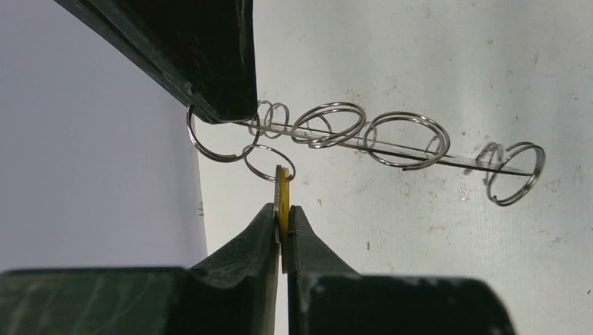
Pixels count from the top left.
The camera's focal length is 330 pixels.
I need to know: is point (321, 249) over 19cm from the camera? No.
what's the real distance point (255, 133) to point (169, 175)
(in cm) Straight line: 22cm.
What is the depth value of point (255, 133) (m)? 0.55m or so.
